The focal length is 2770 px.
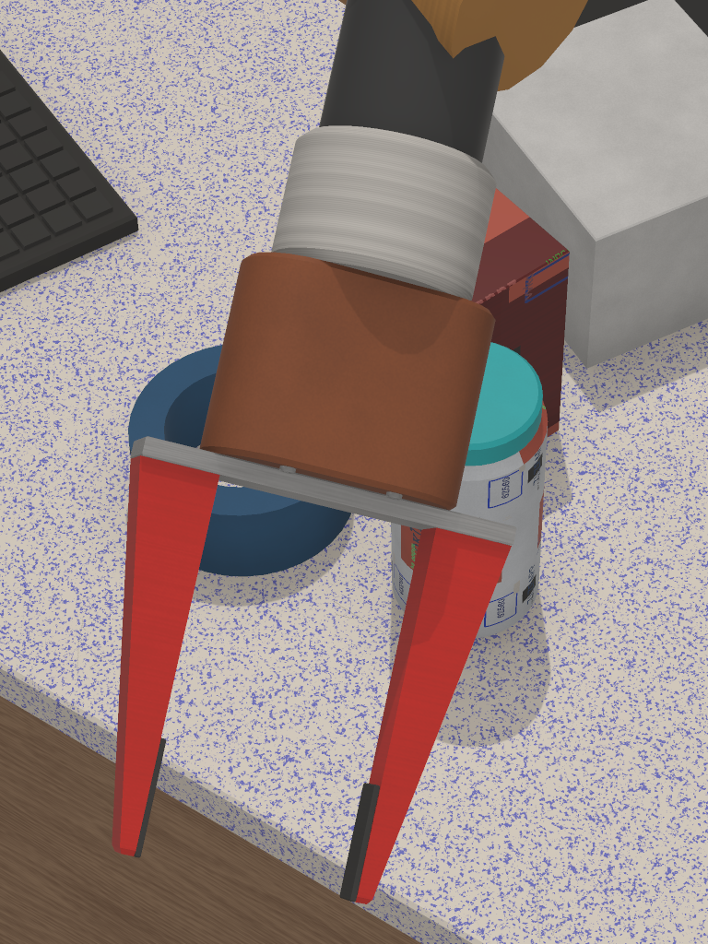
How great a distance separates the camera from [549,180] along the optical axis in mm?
1394

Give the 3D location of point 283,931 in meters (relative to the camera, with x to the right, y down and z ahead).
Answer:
(-0.049, 0.319, 1.920)

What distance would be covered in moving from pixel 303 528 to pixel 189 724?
11.3 centimetres

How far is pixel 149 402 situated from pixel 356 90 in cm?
54.0

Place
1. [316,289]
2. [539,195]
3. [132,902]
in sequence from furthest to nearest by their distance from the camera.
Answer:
[132,902] → [539,195] → [316,289]

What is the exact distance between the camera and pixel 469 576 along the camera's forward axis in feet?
2.798

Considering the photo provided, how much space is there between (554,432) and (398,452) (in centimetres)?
58.7

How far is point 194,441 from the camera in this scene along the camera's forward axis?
1.407m

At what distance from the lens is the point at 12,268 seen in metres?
1.475

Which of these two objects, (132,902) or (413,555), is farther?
(132,902)

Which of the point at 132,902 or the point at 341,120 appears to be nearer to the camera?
the point at 341,120

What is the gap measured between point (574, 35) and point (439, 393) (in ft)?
2.178

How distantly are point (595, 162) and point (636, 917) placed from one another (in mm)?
393

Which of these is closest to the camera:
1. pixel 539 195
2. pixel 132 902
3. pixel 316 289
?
pixel 316 289

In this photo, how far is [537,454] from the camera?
1.245 metres

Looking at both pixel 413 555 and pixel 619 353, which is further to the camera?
pixel 619 353

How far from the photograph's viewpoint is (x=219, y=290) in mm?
1481

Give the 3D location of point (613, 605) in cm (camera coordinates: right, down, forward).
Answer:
(12.6, 6.5, 134.3)

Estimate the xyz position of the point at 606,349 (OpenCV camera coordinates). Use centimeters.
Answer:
(13.1, -6.3, 143.6)

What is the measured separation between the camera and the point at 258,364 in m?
0.828

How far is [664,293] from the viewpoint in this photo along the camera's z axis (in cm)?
142.6

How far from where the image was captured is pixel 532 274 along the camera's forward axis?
1.304 metres

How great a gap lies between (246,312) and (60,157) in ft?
2.335
